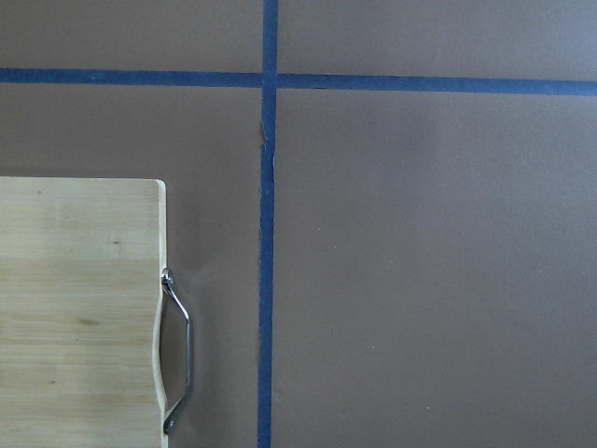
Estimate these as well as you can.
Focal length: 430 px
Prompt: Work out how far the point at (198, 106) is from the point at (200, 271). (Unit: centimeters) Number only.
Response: 11.8

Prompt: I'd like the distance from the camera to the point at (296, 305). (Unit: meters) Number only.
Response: 0.317

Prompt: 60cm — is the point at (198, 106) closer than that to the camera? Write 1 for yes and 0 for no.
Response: 1

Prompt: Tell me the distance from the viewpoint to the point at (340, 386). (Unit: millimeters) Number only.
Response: 322

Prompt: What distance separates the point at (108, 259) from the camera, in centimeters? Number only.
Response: 29.7

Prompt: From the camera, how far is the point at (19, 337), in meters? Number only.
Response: 0.298

